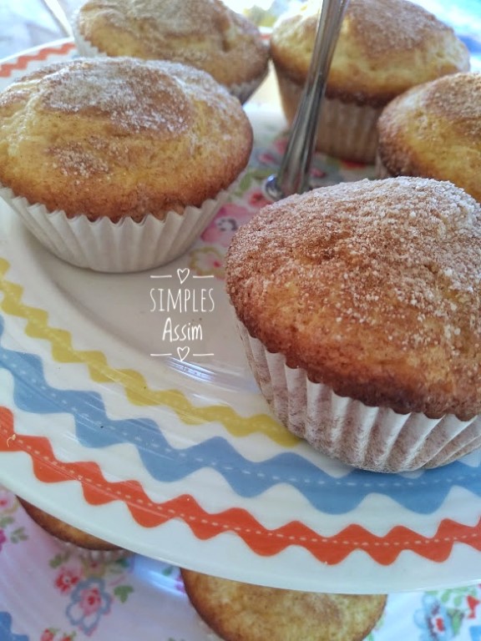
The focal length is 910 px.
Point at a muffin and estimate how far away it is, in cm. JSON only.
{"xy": [280, 611], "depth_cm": 29.8}
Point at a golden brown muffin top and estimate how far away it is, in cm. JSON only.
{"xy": [65, 529], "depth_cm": 30.5}
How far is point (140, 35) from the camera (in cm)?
39.0
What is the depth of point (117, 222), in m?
0.316
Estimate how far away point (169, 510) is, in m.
0.259
